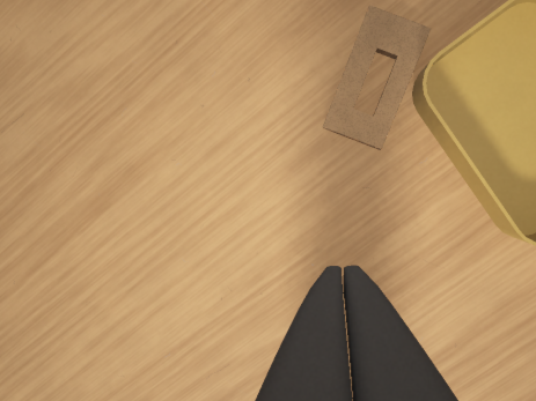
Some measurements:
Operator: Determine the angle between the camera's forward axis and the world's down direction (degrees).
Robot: About 10°
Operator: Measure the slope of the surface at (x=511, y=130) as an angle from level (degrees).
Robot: About 0°
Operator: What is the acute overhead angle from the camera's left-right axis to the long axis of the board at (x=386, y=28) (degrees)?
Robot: About 69°
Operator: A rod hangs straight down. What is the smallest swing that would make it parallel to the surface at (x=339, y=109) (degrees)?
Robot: About 90°
